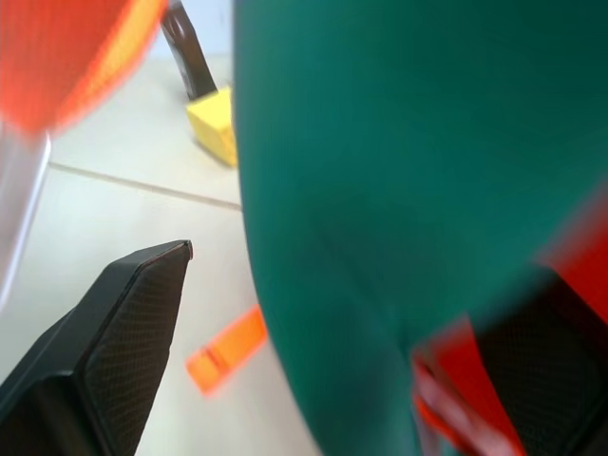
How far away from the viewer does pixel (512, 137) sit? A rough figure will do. ~3 inches
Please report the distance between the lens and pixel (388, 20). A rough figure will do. ~3 inches
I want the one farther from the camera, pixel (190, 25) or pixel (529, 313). Pixel (190, 25)
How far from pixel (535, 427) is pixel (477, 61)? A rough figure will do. ~3 inches
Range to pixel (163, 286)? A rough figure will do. ~3 inches
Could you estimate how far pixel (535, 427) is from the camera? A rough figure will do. ~3 inches
